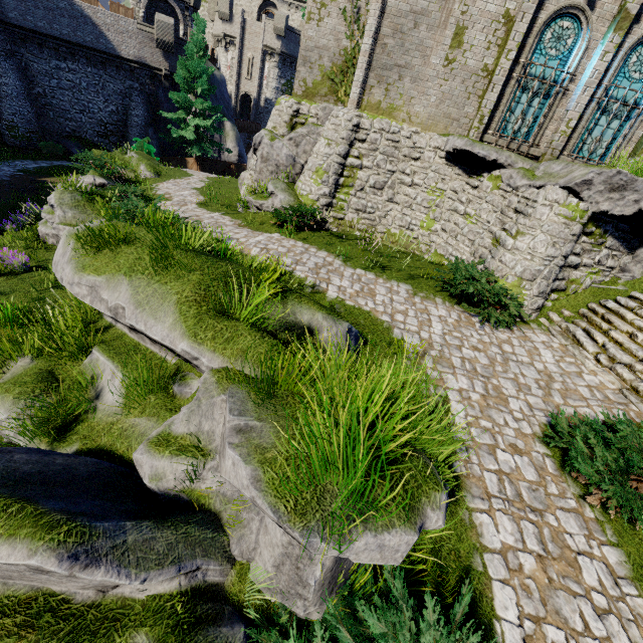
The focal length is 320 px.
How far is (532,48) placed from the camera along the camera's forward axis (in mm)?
11195

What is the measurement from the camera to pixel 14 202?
15828mm

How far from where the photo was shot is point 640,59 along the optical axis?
36.1 feet

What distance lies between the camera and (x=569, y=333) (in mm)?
8742

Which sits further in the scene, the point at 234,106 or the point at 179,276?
the point at 234,106

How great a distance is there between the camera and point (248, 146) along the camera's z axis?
40969mm

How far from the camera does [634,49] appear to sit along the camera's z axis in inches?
429

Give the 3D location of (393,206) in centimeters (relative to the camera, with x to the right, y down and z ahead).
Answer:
(300, -481, 1345)

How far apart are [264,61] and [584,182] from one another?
151 feet

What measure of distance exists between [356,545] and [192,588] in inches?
67.3

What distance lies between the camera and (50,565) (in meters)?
2.16

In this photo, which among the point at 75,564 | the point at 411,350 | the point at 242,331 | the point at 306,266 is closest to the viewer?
the point at 75,564

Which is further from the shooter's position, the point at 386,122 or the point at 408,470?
the point at 386,122

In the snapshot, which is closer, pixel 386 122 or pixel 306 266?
pixel 306 266

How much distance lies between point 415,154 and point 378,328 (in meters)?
8.90

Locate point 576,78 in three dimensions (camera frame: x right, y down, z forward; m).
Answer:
(9.04, -8.61, 11.41)

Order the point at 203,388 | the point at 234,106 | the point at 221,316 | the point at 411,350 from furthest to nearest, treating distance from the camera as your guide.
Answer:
the point at 234,106 > the point at 411,350 > the point at 221,316 > the point at 203,388

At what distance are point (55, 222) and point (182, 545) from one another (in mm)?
11786

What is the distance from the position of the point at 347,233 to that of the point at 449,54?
7171mm

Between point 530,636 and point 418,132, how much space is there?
14.3 metres

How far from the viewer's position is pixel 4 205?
15664 millimetres

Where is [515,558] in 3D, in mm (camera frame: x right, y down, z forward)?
(2370, 2885, 3920)

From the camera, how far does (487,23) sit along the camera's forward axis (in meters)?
11.1
